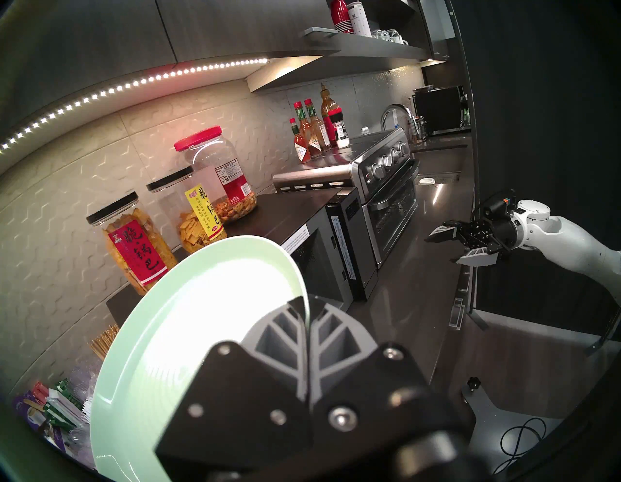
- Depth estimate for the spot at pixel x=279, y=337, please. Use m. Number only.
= 0.08
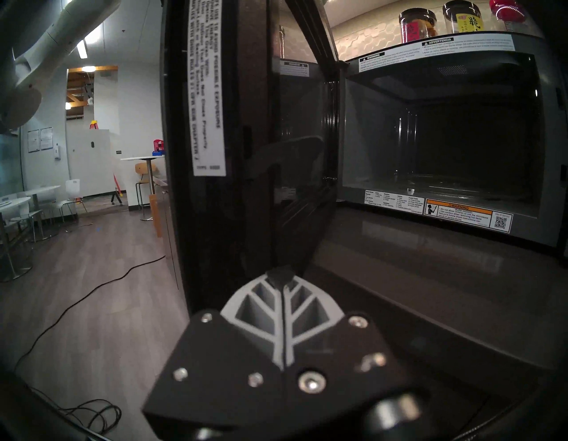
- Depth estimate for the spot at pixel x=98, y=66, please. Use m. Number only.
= 3.29
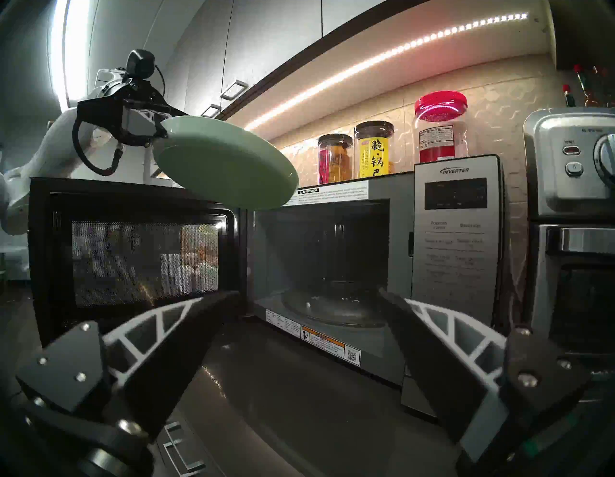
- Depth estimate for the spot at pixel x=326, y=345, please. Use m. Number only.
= 0.40
